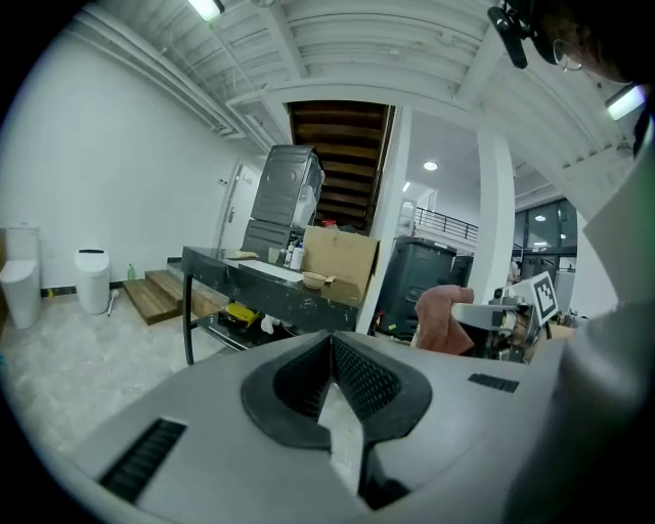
Which is further into the scene, point <218, 187> or point <369, 136>? -> point <218, 187>
Which is further into the scene, point <256, 236> or point <201, 225>? -> point <201, 225>
Which is further into the scene, point <441, 314> or point <389, 319>? -> point <389, 319>
What is the distance between the camera and point <318, 161>? Use meters. Leave out the unit. -> 1.57
